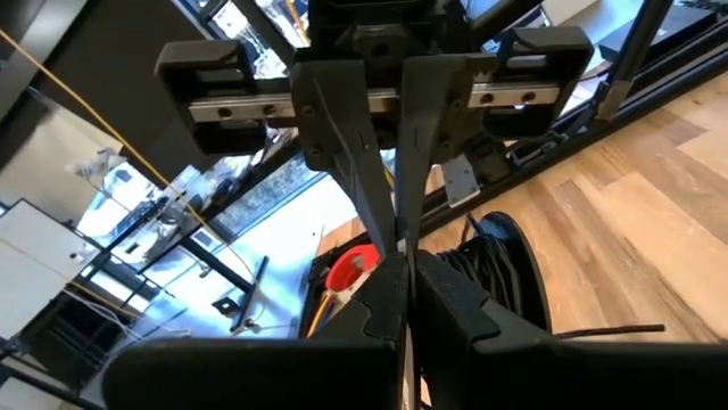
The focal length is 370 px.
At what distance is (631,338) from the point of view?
11.81 inches

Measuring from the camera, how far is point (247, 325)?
8.500ft

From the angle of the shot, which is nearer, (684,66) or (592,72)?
(684,66)

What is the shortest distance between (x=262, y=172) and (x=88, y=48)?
7.358 feet

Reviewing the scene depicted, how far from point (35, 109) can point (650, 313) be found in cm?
426.7

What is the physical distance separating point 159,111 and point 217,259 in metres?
1.43

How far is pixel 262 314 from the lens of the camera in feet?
8.41

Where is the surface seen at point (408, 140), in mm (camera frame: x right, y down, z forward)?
(16, -27, 146)

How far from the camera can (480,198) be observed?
0.54 m

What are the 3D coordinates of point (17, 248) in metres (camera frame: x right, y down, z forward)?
(-3.099, 0.356, 3.222)

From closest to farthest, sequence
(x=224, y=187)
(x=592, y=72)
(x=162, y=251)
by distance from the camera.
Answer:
(x=592, y=72) < (x=224, y=187) < (x=162, y=251)

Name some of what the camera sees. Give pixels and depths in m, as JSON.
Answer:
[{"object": "black coil", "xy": [499, 268], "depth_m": 0.104}]

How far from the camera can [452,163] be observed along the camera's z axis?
2.057 feet

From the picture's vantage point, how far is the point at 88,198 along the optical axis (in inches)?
136.49

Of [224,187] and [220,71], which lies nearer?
[220,71]

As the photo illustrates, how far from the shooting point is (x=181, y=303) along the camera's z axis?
367.2cm

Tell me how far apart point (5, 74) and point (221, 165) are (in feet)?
6.82

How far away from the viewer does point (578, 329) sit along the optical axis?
33.3cm
